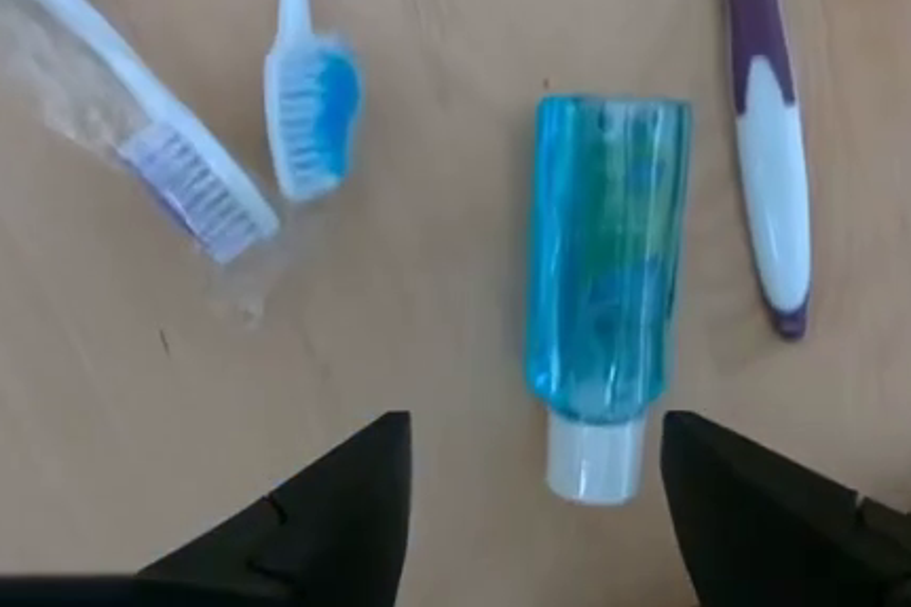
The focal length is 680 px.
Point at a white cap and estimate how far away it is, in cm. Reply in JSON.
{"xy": [595, 462], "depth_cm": 15.8}
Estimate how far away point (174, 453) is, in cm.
15.8
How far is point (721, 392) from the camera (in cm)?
18.5
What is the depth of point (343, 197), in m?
0.151
